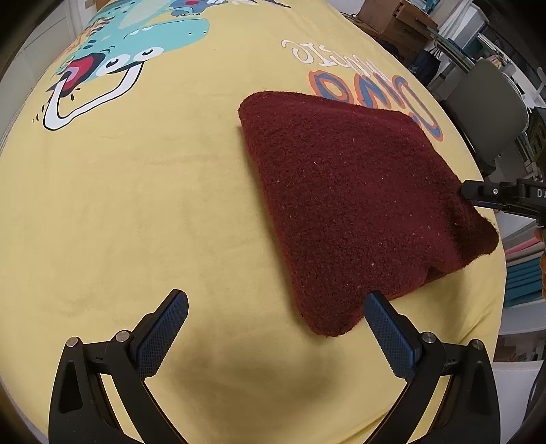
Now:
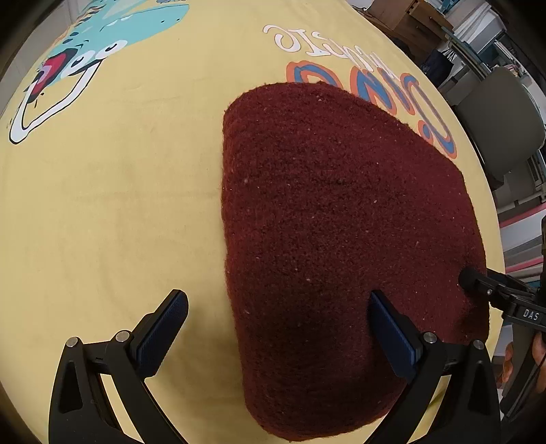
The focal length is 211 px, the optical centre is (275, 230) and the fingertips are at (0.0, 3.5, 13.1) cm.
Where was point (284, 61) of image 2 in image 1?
[305, 71]
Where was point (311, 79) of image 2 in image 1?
[327, 84]
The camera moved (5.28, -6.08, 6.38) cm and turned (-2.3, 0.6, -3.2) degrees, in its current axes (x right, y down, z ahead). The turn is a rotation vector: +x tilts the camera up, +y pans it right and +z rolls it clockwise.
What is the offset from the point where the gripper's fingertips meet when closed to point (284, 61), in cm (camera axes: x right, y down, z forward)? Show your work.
Same point in image 1: (305, 71)
Lens distortion: too large to triangulate
Depth ≈ 21.1 cm
Right of the camera ≈ 1.2 cm
Down from the camera ≈ -22.2 cm
Offset = (right, down, depth) - fingertips = (1.2, -22.2, 21.1) - (0.0, 3.5, 13.1) = (1.2, -25.7, 8.0) cm
Would closing now pinch that exact spot? no
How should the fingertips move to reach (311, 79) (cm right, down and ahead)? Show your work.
Same point in image 1: (327, 84)
Lens distortion: too large to triangulate
Depth ≈ 21.0 cm
Right of the camera ≈ 4.5 cm
Down from the camera ≈ -18.8 cm
Offset = (right, down, depth) - fingertips = (4.5, -18.8, 21.0) - (0.0, 3.5, 13.1) = (4.5, -22.3, 7.9) cm
Would closing now pinch that exact spot? no
